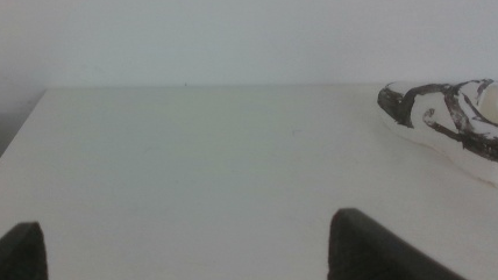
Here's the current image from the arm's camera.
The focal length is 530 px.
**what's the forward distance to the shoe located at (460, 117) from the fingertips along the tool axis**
Estimated 31.1 cm.

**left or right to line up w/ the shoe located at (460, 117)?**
Pretty sure it's right.

